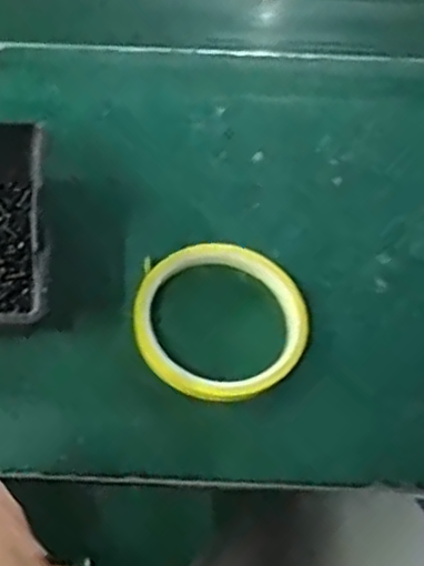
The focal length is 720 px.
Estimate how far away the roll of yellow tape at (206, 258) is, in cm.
40.1
